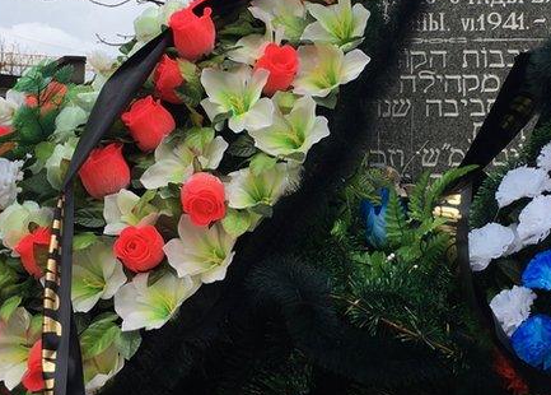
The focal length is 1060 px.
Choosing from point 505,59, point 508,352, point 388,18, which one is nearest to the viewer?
point 508,352

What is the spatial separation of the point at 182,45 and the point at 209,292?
0.57 m

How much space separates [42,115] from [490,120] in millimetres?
1007

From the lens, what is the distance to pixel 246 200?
6.66 ft

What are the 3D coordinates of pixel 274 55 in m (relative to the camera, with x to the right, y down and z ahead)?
(0.00, -0.29, 2.18)

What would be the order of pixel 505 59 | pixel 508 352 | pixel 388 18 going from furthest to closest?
1. pixel 505 59
2. pixel 388 18
3. pixel 508 352

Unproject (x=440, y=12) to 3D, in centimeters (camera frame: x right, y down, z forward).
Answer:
(57, -64, 365)

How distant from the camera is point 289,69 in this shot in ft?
7.15

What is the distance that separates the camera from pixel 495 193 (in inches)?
81.6

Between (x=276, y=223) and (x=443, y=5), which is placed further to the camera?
(x=443, y=5)

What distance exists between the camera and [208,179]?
203 centimetres

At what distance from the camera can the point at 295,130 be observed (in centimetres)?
210

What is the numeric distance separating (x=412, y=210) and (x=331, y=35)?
41 cm

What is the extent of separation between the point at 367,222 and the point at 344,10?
1.47 ft

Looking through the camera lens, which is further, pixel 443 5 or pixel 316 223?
pixel 443 5

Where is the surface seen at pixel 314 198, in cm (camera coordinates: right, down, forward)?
(8, 0, 204)

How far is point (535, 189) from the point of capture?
1.98 m

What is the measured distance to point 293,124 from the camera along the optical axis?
6.93ft

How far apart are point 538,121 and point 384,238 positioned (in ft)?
1.35

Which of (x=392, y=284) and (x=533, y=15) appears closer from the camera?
(x=392, y=284)

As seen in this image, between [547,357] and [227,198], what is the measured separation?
67 centimetres

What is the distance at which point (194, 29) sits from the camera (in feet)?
7.36

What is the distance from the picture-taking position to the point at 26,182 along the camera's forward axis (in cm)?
233
